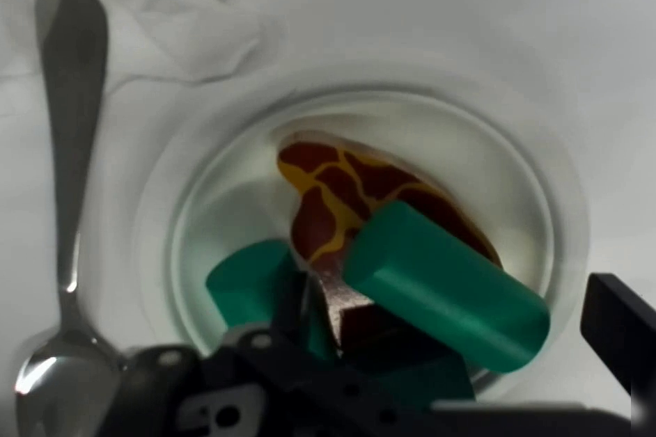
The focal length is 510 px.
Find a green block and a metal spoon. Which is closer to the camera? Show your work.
Green block: at (415, 268), depth ~ 14.2 cm
Metal spoon: at (68, 378), depth ~ 18.9 cm
Comparison: 14.2 < 18.9
Closer: green block
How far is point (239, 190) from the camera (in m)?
0.167
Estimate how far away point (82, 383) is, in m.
0.190
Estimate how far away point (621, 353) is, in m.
0.137
